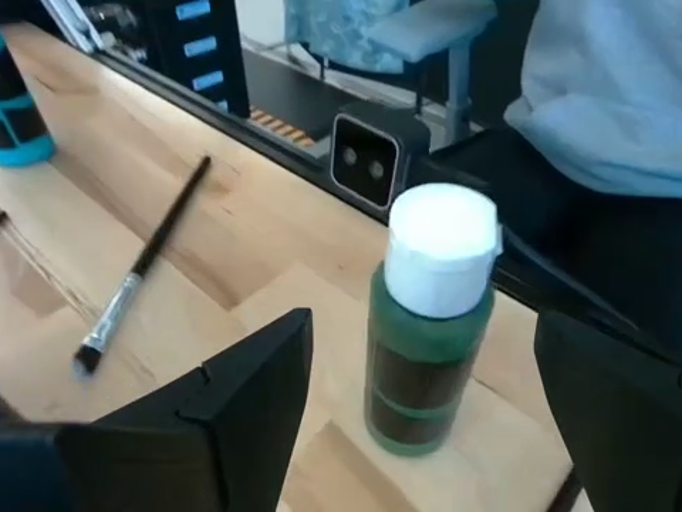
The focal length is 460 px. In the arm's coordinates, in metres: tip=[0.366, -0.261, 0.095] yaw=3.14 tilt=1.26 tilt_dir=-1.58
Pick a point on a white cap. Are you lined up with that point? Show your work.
White cap: pixel (442, 253)
Where the gripper would land if it went straight down: (428, 340)
Gap right in the image: about 0.002 m
Gap up in the image: about 0.005 m
Image right, in the arm's axes = (cos(yaw), sin(yaw)) = (cos(3.14), sin(3.14)) = (-1.000, 0.002)
Image up, in the arm's axes = (-sin(yaw), cos(yaw)) = (-0.002, -1.000)
Move = gap right * image right + gap up * image up = 0.002 * (-1.000, 0.002) + 0.005 * (-0.002, -1.000) = (-0.002, -0.005) m
Goal = tip + move = (0.366, -0.261) + (-0.002, -0.005) = (0.364, -0.266) m
Distance to move = sqrt((-0.002)^2 + (-0.005)^2) = 0.005 m
Lined up (within 0.02 m)? 0.005 < 0.02, so yes
